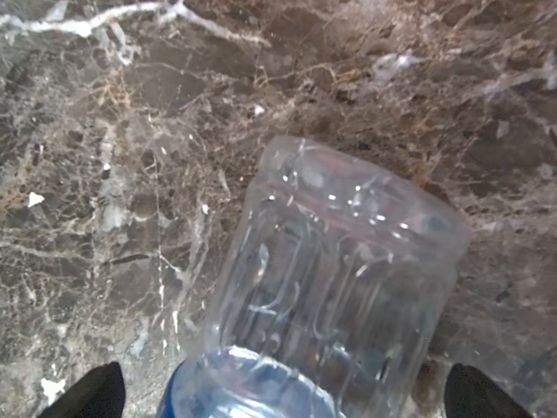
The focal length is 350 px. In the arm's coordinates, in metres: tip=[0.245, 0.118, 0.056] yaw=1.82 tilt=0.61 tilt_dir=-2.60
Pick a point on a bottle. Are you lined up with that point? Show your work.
Bottle: pixel (280, 407)
Spot straight below the gripper: (277, 385)
Offset right in the image ~ 0.003 m
Offset up in the image ~ 0.001 m
Image right, in the arm's axes = (cos(yaw), sin(yaw)) = (cos(1.82), sin(1.82)) = (-0.247, 0.969)
Image up, in the arm's axes = (-sin(yaw), cos(yaw)) = (-0.969, -0.247)
Move = offset right * image right + offset up * image up = 0.003 * (-0.247, 0.969) + 0.001 * (-0.969, -0.247) = (-0.002, 0.003) m
Goal = tip + move = (0.245, 0.118) + (-0.002, 0.003) = (0.243, 0.121) m
Distance to move = sqrt((-0.002)**2 + 0.003**2) = 0.004 m
Lined up (within 0.02 m)? 0.004 < 0.02, so yes
